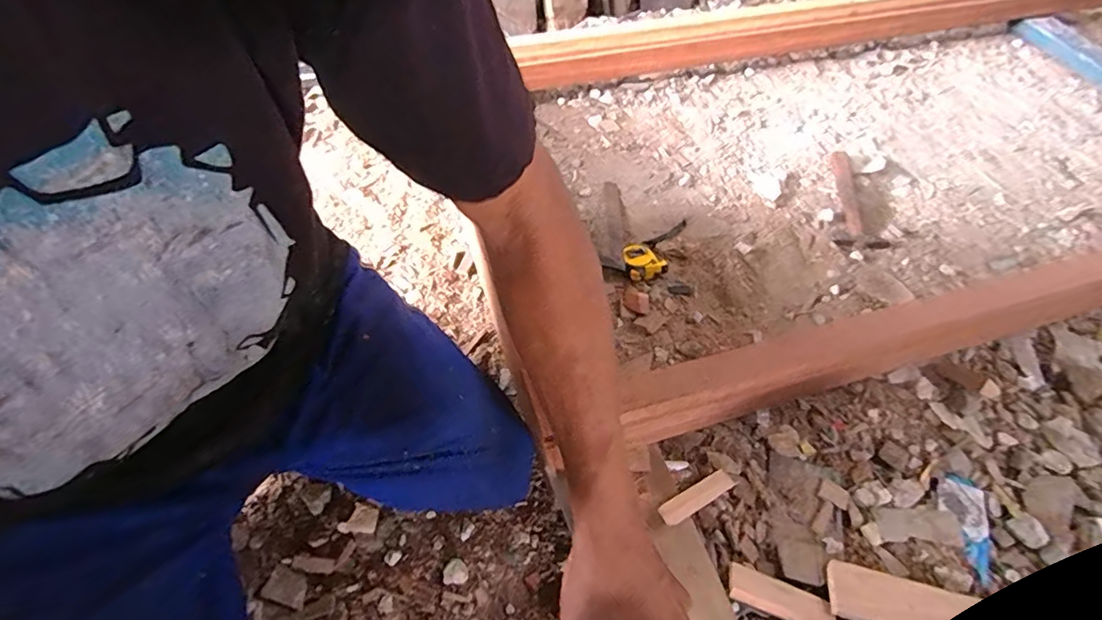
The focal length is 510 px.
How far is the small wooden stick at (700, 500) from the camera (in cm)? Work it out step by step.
Endpoints: (662, 520), (731, 477)
Physical size ~ 9.5 cm
Size in pixels = sqrt((731 - 662)**2 + (520 - 477)**2) = 81 px
Distance from the camera = focal length * physical size / size in pixels = 510 * 9.5 / 81 = 59.8 cm
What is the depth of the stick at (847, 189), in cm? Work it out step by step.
Endpoints: (838, 151), (857, 236)
Physical size ~ 17.9 cm
Size in pixels = sqrt((857 - 838)**2 + (236 - 151)**2) = 87 px
Distance from the camera = focal length * physical size / size in pixels = 510 * 17.9 / 87 = 104.9 cm
